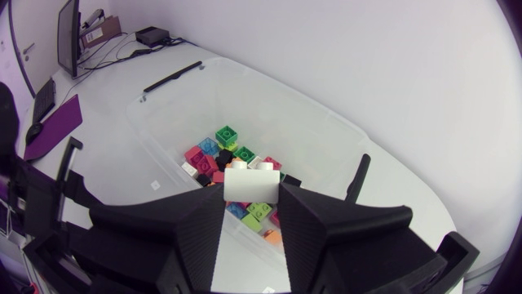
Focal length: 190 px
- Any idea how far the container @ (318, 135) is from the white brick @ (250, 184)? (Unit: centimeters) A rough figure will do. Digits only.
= 18
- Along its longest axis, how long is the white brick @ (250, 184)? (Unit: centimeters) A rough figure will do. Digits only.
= 3
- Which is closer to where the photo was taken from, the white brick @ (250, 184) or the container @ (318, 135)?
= white brick
